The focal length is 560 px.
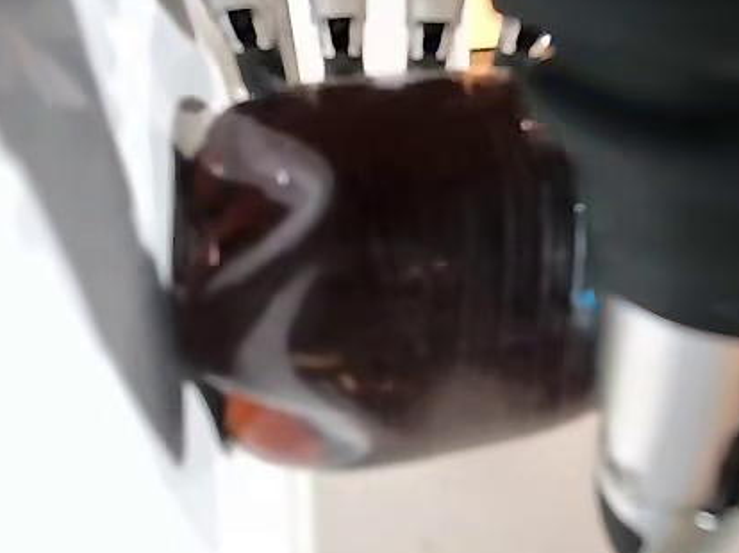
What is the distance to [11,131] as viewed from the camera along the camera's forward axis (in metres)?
0.054

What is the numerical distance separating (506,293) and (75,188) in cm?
5.9

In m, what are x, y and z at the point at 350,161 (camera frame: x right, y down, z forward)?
(-0.003, -0.018, 0.087)

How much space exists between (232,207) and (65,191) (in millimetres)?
32

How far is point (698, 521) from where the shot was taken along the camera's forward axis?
74 millimetres

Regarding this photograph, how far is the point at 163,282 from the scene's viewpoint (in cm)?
9.4

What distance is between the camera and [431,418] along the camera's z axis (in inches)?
3.62

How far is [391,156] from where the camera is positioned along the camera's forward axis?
8.7cm

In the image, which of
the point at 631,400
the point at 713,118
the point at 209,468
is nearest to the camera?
the point at 713,118

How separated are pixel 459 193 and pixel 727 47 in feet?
0.144

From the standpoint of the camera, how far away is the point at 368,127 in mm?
89

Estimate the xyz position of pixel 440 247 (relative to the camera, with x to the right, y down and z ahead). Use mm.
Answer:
(11, -5, 85)

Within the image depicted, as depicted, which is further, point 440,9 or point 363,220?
point 440,9

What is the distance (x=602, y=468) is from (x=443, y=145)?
0.054 metres

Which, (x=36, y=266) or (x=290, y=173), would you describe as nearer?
(x=36, y=266)

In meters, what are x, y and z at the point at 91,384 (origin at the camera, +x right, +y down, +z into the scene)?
(-0.031, 0.012, 0.066)

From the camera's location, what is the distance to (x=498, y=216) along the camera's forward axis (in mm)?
85

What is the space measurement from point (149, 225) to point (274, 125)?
0.083 ft

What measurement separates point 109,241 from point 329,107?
1.59 inches

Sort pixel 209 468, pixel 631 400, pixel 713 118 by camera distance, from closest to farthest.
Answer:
pixel 713 118
pixel 631 400
pixel 209 468

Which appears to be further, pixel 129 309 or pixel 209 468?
pixel 209 468

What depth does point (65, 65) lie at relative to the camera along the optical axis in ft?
0.214

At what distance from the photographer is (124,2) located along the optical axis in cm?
8.7
